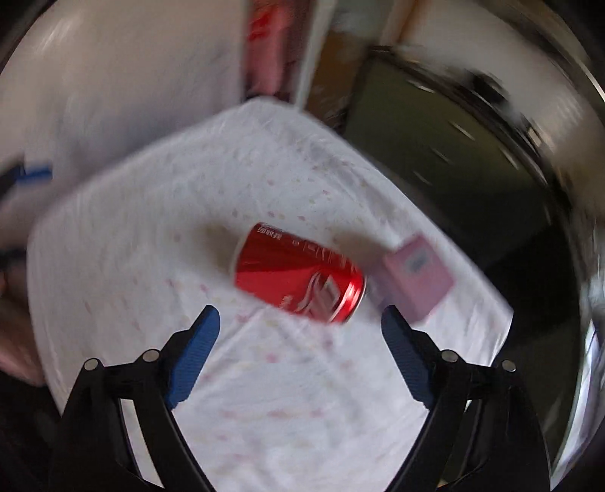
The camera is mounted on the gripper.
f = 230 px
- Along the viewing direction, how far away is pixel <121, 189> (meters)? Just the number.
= 0.28
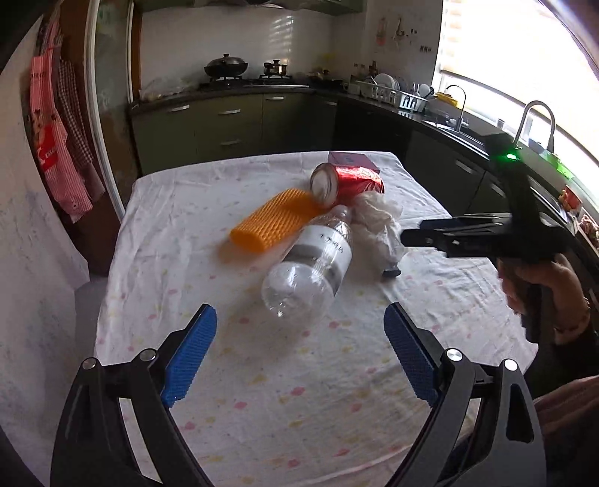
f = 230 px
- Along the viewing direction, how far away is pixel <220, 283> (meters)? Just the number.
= 0.25
